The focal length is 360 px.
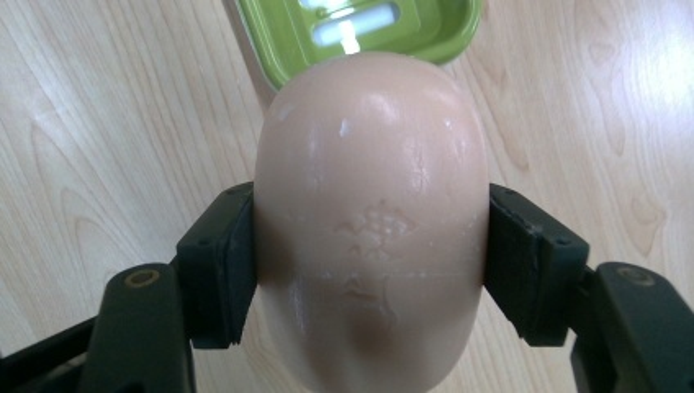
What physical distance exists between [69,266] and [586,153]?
27.7 cm

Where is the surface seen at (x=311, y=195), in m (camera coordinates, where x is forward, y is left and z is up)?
(0.078, 0.007, 0.000)

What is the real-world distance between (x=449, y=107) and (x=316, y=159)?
1.27 inches

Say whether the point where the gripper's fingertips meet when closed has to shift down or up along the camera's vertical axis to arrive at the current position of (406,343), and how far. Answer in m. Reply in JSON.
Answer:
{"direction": "down", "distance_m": 0.026}

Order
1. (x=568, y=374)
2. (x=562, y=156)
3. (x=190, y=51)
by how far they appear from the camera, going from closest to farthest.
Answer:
1. (x=190, y=51)
2. (x=562, y=156)
3. (x=568, y=374)

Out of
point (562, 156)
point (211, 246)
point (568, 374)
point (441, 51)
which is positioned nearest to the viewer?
point (211, 246)

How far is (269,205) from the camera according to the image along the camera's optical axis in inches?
3.33

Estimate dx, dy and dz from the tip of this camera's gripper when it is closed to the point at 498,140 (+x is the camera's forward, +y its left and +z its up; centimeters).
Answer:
(7.5, -7.2, 3.9)

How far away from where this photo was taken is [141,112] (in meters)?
0.166

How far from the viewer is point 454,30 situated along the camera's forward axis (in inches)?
5.69

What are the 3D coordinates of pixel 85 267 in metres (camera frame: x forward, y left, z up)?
(0.175, 0.129, -0.035)

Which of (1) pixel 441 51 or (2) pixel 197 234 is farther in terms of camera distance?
(1) pixel 441 51

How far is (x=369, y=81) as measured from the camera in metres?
0.078

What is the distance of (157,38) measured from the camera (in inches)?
6.36

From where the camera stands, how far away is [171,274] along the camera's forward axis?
69 mm

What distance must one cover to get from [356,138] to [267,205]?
2.7 cm

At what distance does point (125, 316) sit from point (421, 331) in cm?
6.1

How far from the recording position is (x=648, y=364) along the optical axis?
0.163 feet

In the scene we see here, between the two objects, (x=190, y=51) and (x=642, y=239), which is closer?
(x=190, y=51)

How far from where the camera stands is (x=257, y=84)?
170mm

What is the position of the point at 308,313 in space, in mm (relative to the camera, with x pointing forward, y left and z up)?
(85, 9, -28)

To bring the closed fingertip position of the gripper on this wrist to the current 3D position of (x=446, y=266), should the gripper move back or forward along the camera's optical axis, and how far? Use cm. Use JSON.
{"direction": "back", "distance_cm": 3.0}

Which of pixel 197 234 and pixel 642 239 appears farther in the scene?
pixel 642 239

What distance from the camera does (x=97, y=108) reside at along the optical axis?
164 mm

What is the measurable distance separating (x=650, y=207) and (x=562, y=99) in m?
0.087

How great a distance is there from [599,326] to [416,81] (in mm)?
60

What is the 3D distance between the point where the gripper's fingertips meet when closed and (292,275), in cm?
3.7
